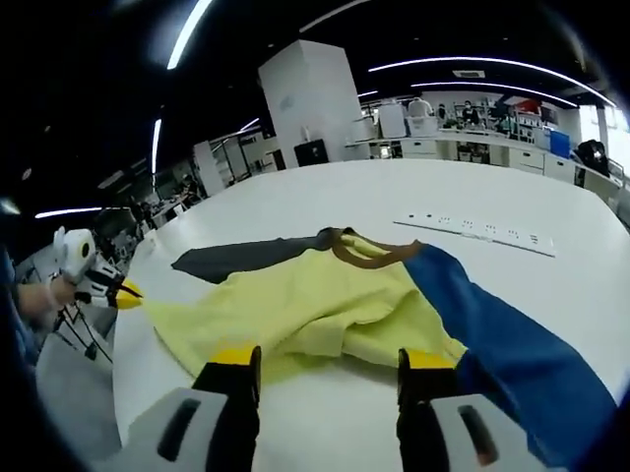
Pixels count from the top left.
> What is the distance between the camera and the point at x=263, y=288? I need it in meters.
0.271 m
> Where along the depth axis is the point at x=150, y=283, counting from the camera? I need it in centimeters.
40.2 cm
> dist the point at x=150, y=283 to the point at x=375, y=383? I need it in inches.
22.6 in
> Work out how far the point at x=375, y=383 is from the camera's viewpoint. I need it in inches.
5.3 in
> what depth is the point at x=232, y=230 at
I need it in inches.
20.9 in
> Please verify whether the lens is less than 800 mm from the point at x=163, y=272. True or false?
true
